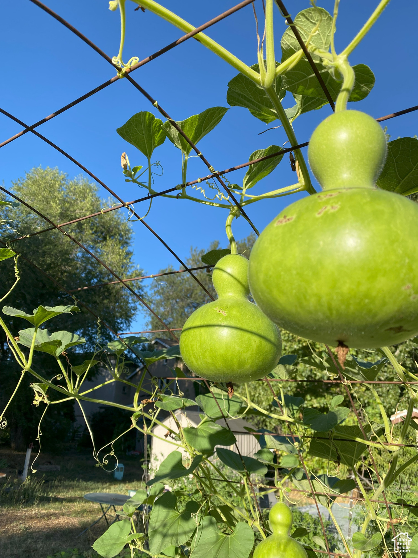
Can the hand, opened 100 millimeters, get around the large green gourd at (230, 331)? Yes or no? No.
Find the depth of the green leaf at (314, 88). 838 millimeters.
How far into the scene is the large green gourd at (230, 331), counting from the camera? 790 millimeters.
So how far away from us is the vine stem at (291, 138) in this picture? 795 millimeters.
